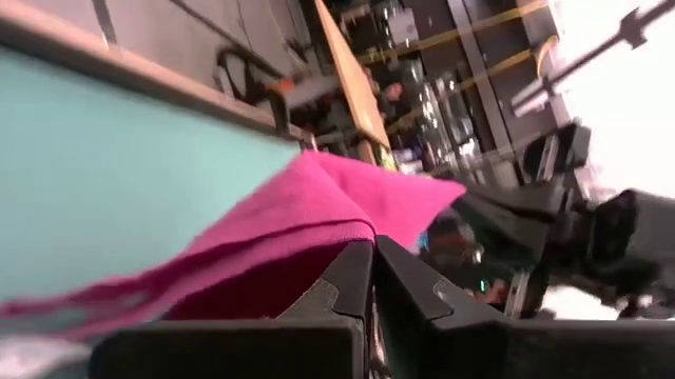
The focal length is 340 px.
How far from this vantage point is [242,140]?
1.702ft

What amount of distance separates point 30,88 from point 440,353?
302mm

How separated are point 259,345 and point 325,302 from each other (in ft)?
0.098

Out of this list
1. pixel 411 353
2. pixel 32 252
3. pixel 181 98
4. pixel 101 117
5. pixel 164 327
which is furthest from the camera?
pixel 181 98

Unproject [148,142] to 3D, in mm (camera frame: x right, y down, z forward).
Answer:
(-183, -48, 323)

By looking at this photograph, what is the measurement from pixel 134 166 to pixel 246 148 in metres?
0.235

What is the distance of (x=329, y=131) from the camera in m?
2.650

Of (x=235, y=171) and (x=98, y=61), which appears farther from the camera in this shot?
(x=235, y=171)

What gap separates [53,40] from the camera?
0.814ft

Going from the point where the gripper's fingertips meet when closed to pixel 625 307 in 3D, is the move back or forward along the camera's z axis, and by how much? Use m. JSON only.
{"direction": "forward", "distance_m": 0.108}

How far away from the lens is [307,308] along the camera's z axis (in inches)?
2.45

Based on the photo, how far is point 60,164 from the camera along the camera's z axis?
0.234m

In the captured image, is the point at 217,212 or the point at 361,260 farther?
the point at 217,212

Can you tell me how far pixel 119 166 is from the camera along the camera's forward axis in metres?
0.284

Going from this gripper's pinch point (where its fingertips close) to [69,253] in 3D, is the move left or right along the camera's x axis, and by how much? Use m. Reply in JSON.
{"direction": "left", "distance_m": 0.189}

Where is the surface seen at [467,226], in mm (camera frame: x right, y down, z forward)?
(100, 27, 269)

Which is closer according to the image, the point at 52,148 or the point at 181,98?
the point at 52,148

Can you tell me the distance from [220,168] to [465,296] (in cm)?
41.5

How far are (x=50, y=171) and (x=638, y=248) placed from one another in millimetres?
389

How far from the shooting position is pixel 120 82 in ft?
1.016

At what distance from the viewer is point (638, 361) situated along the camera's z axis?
36 millimetres

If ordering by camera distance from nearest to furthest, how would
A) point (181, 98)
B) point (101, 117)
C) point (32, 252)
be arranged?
point (32, 252), point (101, 117), point (181, 98)

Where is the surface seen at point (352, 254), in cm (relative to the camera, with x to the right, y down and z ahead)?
(0.3, 1.6, 8.9)

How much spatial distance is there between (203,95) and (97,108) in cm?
15.2

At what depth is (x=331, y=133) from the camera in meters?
2.649

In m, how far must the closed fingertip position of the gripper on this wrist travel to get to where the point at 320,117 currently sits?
2.637

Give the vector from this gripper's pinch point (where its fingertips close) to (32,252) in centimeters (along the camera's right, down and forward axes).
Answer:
(-19.5, 1.7, 9.3)
